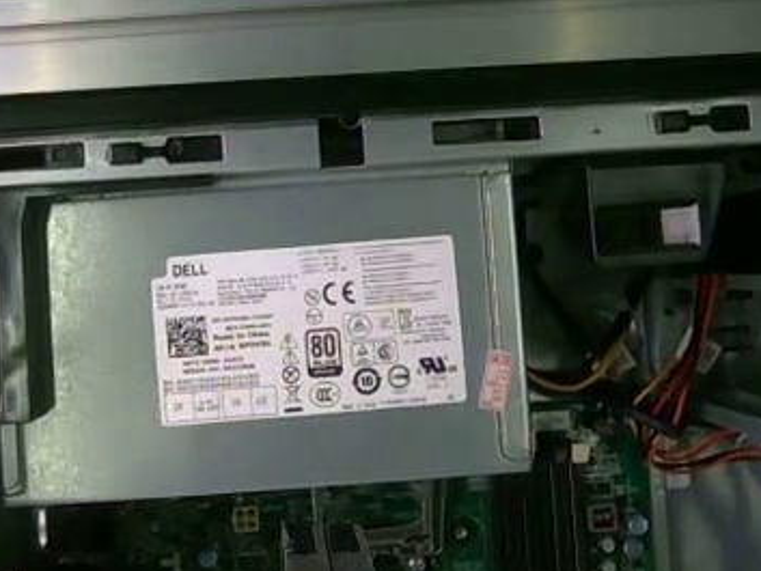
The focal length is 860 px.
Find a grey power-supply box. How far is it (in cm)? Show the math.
Location: (281, 339)
Opposite edges: (51, 352), (518, 320)
Size in the image = sqrt((518 - 51)^2 + (352 - 320)^2) = 468 px
Real size ≈ 11.8 cm
Distance = focal length * real size / size in the image = 860 * 11.8 / 468 = 21.7 cm
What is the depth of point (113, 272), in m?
0.215
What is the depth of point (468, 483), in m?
0.353
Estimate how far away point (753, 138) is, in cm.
21.1
